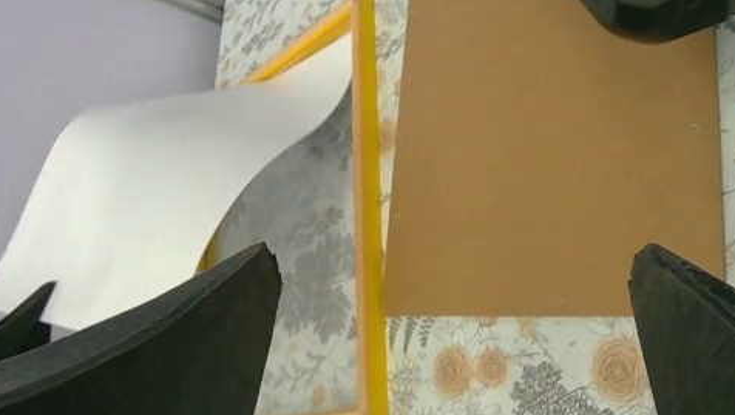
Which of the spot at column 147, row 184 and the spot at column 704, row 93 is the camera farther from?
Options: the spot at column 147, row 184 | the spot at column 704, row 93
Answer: the spot at column 147, row 184
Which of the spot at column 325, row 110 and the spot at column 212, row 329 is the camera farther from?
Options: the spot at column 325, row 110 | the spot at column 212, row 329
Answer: the spot at column 325, row 110
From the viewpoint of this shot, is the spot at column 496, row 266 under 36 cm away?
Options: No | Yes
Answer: No
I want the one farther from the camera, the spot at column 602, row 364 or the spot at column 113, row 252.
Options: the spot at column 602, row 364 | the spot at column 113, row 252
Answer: the spot at column 113, row 252
